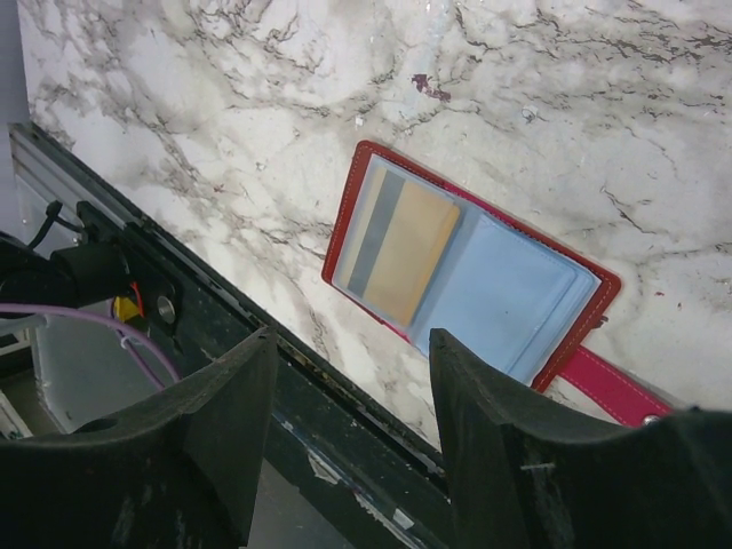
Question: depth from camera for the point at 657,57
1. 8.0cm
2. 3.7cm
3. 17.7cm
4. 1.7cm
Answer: 3. 17.7cm

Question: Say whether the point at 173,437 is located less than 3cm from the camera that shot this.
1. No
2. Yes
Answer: 1. No

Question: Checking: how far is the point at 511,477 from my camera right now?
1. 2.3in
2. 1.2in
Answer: 1. 2.3in

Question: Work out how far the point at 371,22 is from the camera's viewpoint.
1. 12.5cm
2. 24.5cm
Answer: 2. 24.5cm

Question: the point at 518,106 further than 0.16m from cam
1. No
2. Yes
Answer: 2. Yes

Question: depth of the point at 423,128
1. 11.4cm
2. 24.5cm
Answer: 2. 24.5cm

